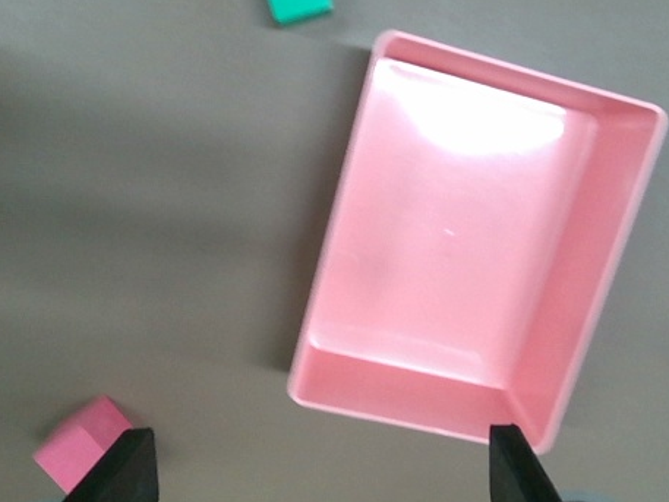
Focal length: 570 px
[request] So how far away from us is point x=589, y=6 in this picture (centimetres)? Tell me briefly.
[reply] Looks like 50.4 centimetres.
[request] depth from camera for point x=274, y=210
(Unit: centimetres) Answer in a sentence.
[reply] The camera is 55.7 centimetres from point x=274, y=210.
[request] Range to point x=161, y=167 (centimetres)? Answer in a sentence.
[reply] The depth is 54.7 centimetres.
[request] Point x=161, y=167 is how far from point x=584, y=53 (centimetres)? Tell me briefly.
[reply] approx 41.6 centimetres
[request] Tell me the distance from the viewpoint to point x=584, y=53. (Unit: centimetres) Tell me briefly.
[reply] Approximately 51.5 centimetres.
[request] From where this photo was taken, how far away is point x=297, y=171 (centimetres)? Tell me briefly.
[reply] Roughly 54.7 centimetres from the viewpoint.
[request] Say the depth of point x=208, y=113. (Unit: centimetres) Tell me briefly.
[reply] Around 53.3 centimetres.
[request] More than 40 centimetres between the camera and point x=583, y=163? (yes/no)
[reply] yes
